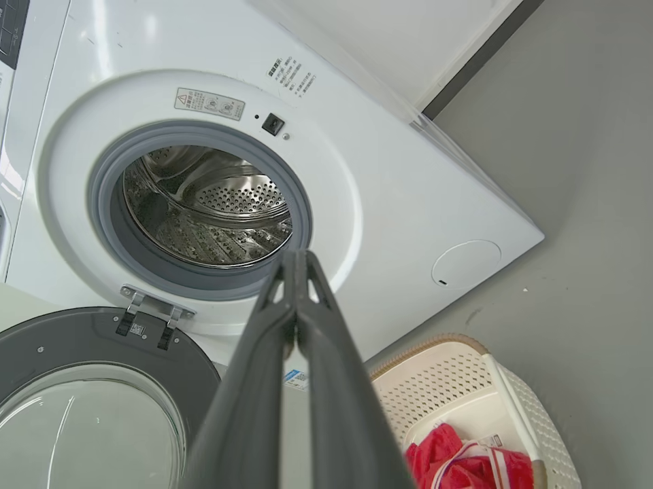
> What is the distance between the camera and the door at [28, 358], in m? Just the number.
0.452
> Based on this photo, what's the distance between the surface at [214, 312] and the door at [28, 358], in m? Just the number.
0.297
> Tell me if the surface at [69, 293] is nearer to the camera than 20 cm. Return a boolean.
False
